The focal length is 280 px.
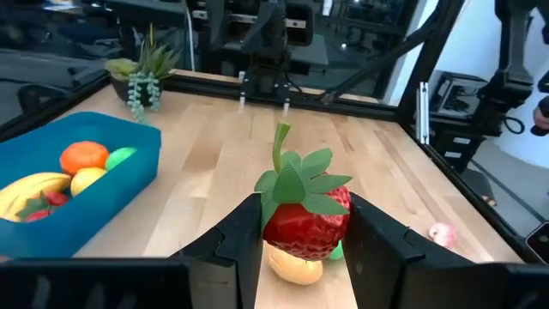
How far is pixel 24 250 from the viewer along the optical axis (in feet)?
0.763

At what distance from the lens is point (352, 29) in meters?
2.901

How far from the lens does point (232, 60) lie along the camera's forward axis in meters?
0.956

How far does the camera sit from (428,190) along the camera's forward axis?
1.533 ft

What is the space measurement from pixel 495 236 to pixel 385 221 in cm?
43.1

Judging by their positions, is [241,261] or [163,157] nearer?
[241,261]

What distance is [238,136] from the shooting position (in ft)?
1.717

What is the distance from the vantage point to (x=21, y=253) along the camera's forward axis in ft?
0.788

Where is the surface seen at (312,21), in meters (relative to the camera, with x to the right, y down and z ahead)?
(0.049, -0.186, 0.377)

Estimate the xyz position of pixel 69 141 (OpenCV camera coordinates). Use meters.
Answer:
(-0.272, -0.021, 0.361)

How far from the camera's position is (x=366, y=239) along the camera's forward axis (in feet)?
0.252

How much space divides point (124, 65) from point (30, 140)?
0.267 meters

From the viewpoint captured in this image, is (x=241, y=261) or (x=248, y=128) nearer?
(x=241, y=261)

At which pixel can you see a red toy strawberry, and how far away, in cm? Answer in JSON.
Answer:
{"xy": [305, 220], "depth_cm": 8.6}

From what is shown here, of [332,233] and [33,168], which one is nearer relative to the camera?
[332,233]

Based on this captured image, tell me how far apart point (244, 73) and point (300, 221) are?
78.1 centimetres

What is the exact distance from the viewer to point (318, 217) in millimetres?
86

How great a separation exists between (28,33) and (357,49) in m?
3.527
